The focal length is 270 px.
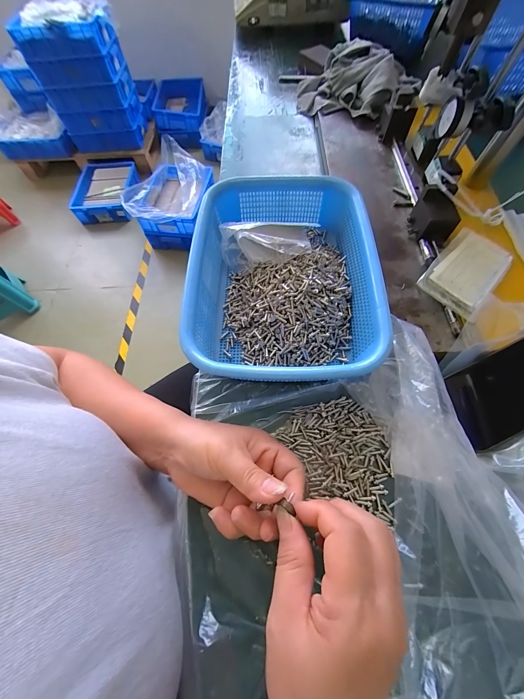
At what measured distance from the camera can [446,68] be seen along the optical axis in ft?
1.020

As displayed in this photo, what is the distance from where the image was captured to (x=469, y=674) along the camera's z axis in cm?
19.3

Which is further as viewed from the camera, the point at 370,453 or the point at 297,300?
the point at 297,300

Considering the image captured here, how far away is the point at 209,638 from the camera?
19.1cm

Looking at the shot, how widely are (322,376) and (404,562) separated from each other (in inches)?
6.64

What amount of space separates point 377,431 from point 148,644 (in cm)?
24.4

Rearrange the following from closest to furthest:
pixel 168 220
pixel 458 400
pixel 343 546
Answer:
pixel 343 546 → pixel 458 400 → pixel 168 220

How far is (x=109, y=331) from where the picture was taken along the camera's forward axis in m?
1.390

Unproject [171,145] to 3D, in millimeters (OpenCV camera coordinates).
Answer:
(-458, -1034, 1351)

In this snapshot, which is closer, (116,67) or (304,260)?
(304,260)

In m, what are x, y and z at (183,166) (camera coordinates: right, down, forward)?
(-0.387, -0.900, 1.312)

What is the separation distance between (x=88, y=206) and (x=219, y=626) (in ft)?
6.338

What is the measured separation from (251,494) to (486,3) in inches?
19.16

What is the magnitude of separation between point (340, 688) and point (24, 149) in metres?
2.666

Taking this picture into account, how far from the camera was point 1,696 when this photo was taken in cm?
10.9

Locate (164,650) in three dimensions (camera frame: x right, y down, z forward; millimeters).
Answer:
(-62, 191, 169)

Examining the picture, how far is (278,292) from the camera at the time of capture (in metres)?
0.317

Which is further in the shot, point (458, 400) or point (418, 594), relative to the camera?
point (458, 400)

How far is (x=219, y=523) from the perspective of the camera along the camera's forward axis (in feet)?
0.681

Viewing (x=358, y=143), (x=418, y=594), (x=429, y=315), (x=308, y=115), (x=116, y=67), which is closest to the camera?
(x=418, y=594)

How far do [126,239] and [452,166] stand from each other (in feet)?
5.184

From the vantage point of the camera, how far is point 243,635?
196 millimetres

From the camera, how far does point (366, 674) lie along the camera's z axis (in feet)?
0.409
